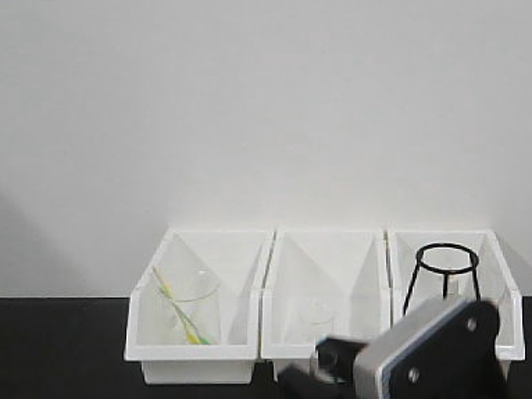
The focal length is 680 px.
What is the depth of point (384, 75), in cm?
90.3
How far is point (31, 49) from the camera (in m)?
0.892
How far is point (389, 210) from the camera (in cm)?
98.1
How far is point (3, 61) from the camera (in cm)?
89.4
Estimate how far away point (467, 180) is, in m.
0.960
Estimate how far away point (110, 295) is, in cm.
103.4
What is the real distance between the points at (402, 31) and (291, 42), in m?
0.144
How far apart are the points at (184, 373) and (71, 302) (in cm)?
30.8
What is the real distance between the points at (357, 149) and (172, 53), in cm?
27.4
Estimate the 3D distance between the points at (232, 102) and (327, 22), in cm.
16.3
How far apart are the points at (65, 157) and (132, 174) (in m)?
0.096
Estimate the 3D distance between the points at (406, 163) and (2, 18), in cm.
55.6
